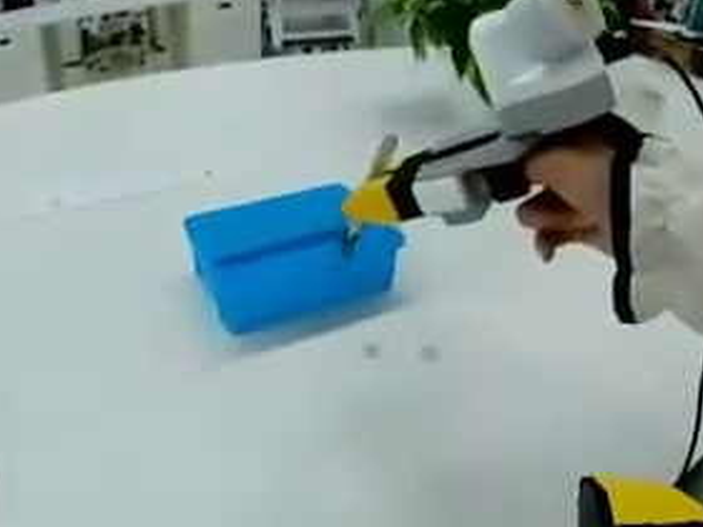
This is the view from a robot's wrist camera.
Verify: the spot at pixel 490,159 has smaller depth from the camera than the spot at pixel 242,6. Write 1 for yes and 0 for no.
1
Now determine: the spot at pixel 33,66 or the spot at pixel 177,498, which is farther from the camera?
The spot at pixel 33,66
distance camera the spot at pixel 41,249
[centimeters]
49.5 centimetres
